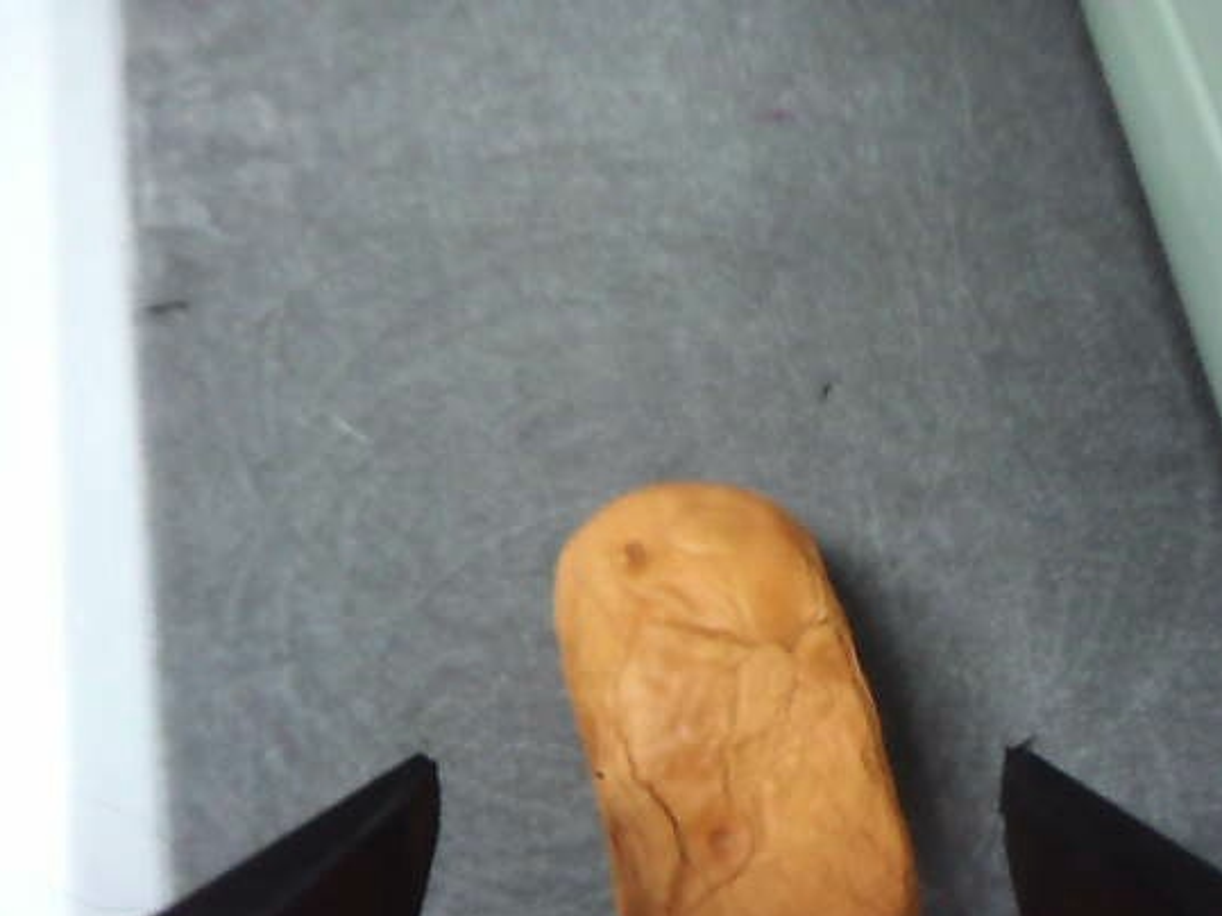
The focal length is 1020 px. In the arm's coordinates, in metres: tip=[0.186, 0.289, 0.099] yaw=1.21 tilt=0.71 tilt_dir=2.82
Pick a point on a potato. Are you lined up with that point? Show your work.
Potato: at (762, 874)
Spot straight below the gripper: (730, 807)
Gap right in the image ~ 0.005 m
Gap up in the image ~ -0.009 m
Image right, in the arm's axes = (cos(yaw), sin(yaw)) = (cos(1.21), sin(1.21)) = (0.353, 0.936)
Image up, in the arm's axes = (-sin(yaw), cos(yaw)) = (-0.936, 0.353)
Move = gap right * image right + gap up * image up = 0.005 * (0.353, 0.936) + (-0.009) * (-0.936, 0.353) = (0.010, 0.002) m
Target = tip + move = (0.186, 0.289) + (0.010, 0.002) = (0.196, 0.291) m
Length of the move = sqrt(0.010**2 + 0.002**2) = 0.010 m
Lined up (within 0.02 m)? 0.010 < 0.02, so yes
